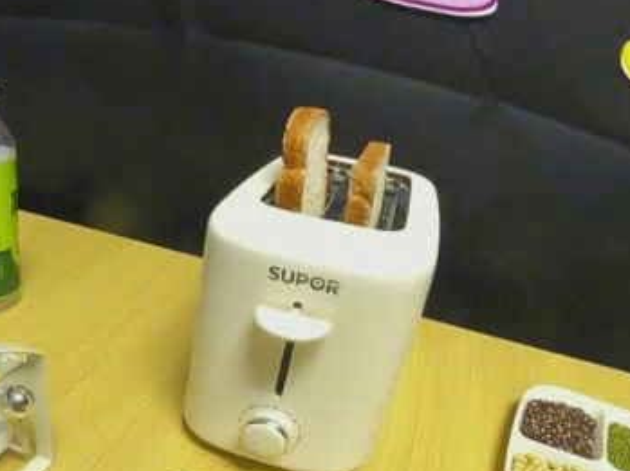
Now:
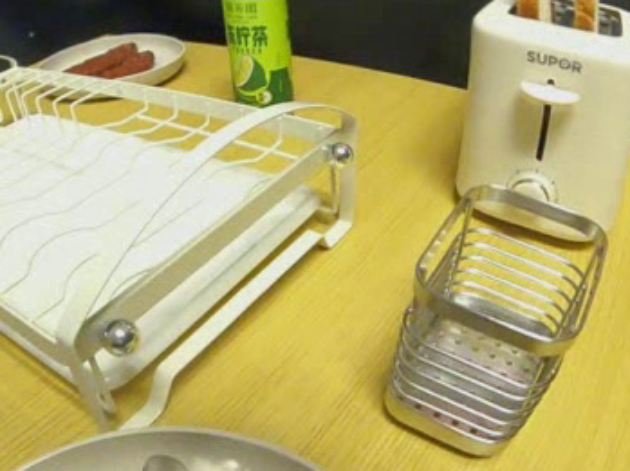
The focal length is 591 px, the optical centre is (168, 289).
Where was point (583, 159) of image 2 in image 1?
[334, 394]
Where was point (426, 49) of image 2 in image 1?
[189, 211]
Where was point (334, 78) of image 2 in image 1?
[76, 251]
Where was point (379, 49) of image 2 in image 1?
[135, 212]
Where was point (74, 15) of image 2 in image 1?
out of view
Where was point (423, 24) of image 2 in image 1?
[188, 180]
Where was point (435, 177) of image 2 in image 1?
[165, 395]
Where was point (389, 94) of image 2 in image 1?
[130, 279]
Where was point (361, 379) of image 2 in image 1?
out of view
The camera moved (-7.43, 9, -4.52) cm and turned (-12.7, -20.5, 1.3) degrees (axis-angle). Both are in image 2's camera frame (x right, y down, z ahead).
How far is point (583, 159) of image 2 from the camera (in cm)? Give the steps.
Match in image 1: (334, 394)
Lens distortion: too large to triangulate
Depth by eye ≈ 29.4 cm
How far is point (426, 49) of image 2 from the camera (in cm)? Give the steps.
Match in image 1: (189, 211)
Lens distortion: too large to triangulate
Depth by eye ≈ 62.2 cm
